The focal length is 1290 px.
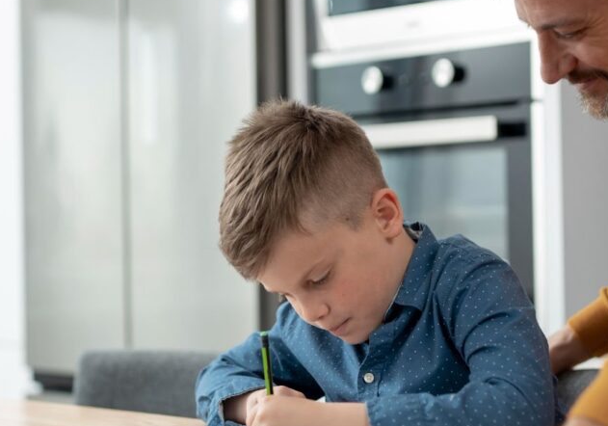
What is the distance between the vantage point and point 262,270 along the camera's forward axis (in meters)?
1.39

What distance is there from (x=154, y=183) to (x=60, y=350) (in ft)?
1.88

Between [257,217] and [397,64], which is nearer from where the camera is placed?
[257,217]

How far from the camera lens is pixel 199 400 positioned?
1475mm

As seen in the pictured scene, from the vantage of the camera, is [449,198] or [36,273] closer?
[449,198]

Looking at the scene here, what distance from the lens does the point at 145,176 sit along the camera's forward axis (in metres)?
3.24

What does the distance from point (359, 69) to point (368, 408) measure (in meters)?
1.79

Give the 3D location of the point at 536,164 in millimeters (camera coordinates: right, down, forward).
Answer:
(457, -96, 2546)

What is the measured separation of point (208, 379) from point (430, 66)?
1.38m

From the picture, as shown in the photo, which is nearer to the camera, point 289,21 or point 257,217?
point 257,217

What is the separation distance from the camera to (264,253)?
137 cm

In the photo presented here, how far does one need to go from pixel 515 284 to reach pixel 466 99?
1.38 meters

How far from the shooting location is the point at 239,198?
1.39m

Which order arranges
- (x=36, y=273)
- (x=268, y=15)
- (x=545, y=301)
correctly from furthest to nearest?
(x=36, y=273), (x=268, y=15), (x=545, y=301)

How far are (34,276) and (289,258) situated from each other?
2.32 m

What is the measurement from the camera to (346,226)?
1.39m

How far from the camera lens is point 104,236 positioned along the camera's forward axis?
3364 millimetres

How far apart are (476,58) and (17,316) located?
5.63 ft

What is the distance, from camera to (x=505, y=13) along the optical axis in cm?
259

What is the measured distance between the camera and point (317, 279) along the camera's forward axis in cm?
137

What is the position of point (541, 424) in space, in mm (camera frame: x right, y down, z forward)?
(212, 189, 1148)

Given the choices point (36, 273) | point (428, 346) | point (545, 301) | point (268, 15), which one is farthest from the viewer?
point (36, 273)

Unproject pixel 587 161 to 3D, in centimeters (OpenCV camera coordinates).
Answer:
(56, -10, 257)
